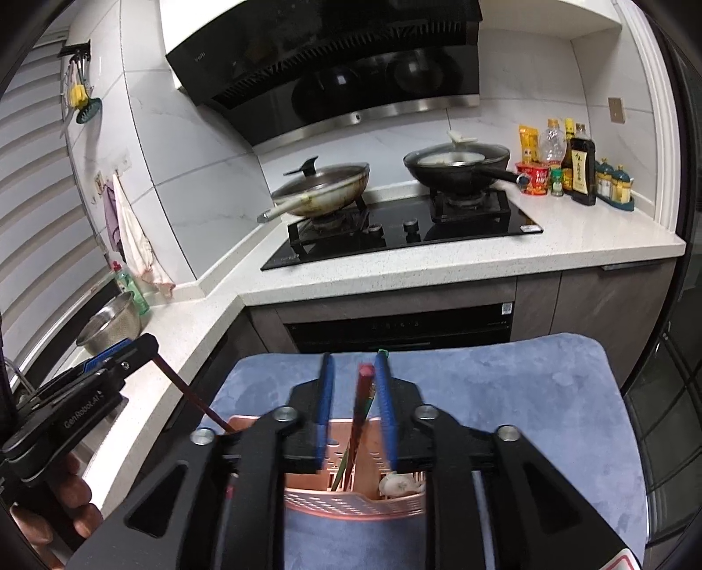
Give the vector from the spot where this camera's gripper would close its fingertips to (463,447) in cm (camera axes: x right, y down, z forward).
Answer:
(3.0, 0.6, -6.7)

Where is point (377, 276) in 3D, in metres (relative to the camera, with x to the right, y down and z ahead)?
(0.050, -0.037, 0.568)

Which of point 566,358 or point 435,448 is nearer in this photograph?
point 435,448

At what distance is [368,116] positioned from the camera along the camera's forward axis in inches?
31.95

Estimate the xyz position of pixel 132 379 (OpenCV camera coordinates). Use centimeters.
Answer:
(-52.2, 20.1, 46.2)

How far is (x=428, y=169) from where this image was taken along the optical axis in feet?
2.085

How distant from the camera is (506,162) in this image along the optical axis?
1.940 ft

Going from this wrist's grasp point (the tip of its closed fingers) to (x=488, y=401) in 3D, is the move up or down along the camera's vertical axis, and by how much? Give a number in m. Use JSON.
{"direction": "down", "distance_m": 0.109}

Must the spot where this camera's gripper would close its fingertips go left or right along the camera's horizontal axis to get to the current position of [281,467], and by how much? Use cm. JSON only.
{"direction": "left", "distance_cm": 2.1}

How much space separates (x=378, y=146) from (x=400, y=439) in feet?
3.452

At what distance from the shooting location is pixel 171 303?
76.1 cm

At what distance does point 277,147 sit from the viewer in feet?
3.242

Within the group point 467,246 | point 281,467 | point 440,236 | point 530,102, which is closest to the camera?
point 281,467

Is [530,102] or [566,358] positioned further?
[530,102]

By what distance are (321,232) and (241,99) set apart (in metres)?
0.575

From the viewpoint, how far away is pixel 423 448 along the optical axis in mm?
68

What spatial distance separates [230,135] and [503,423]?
116.5 cm

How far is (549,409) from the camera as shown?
0.882 feet

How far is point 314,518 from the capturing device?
24.5cm

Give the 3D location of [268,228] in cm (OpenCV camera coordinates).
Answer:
(-34.8, -27.1, 105.8)

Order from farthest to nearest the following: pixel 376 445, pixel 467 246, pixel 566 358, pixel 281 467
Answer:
pixel 467 246 → pixel 566 358 → pixel 376 445 → pixel 281 467

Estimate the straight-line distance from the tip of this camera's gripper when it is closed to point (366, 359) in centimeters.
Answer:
32.8

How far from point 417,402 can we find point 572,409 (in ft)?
1.112

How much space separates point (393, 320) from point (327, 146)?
0.747 meters

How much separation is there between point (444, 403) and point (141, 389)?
591 mm

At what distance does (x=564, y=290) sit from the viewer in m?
0.502

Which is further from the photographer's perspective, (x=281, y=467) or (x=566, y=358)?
(x=566, y=358)
